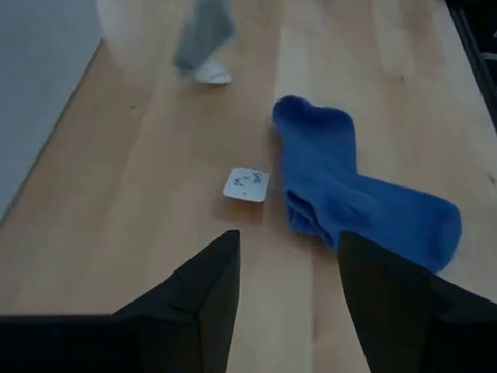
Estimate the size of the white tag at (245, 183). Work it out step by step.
Real size ≈ 3.5 cm
Endpoints: (227, 180), (266, 188)
Size in the image = sqrt((266 - 227)^2 + (188 - 180)^2) = 40 px
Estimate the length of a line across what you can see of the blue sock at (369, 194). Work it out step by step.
Real size ≈ 15.7 cm
Endpoints: (281, 154), (459, 236)
Size in the image = sqrt((459 - 281)^2 + (236 - 154)^2) = 196 px
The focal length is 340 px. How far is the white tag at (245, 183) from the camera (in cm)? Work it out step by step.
Distance from the camera = focal length * real size / size in the image = 340 * 3.5 / 40 = 29.8 cm
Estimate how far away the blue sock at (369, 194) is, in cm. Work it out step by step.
Distance from the camera = focal length * real size / size in the image = 340 * 15.7 / 196 = 27.2 cm
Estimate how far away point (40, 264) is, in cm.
25.0
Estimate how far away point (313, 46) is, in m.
0.42
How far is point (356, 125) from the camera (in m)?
0.35
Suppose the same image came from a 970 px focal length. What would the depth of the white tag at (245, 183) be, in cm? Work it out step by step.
Distance from the camera = focal length * real size / size in the image = 970 * 3.5 / 40 = 84.9 cm
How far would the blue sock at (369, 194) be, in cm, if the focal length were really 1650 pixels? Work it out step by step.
Distance from the camera = focal length * real size / size in the image = 1650 * 15.7 / 196 = 132.2 cm
